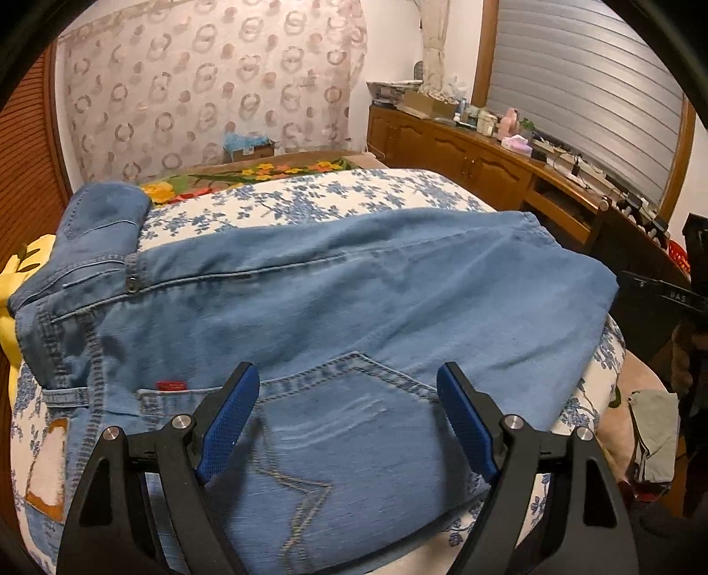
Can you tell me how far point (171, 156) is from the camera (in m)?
1.46

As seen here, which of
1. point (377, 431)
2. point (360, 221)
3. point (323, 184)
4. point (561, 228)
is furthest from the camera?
point (561, 228)

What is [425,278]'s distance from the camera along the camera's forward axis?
7.39 inches

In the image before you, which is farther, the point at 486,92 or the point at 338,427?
the point at 486,92

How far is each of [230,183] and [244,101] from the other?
1051 millimetres

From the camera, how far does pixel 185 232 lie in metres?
0.28

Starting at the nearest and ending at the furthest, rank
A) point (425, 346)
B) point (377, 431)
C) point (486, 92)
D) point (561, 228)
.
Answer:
point (377, 431) → point (425, 346) → point (561, 228) → point (486, 92)

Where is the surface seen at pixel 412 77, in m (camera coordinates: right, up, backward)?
(0.597, 2.016, -1.830)

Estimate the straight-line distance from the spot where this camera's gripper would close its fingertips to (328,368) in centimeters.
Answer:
1.6

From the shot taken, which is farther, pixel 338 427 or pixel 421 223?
pixel 421 223

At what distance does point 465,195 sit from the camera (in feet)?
1.35

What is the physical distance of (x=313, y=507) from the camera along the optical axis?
86 millimetres

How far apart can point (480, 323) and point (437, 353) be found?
4.2 cm

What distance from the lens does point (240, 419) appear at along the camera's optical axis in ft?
0.29

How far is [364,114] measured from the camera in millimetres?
1966

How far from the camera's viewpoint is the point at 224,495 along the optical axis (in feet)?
0.28

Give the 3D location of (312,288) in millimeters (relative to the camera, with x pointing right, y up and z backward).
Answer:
(-21, 7, -167)

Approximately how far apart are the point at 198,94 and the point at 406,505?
2.17m

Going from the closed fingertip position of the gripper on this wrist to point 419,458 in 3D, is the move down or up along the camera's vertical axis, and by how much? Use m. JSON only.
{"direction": "down", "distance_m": 0.034}

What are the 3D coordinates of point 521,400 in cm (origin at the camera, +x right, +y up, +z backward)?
(9.3, -5.5, -11.8)

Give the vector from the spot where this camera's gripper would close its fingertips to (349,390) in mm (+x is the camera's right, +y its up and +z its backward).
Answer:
(2, -11, -2)

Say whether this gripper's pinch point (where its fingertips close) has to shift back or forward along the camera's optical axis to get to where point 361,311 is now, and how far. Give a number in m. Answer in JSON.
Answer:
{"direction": "forward", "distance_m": 0.037}

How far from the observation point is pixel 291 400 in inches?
5.08

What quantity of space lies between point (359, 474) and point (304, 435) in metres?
0.03

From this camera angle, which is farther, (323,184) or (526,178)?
(526,178)

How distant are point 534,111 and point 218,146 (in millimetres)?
2205

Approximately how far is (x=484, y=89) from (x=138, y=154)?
2.52 m
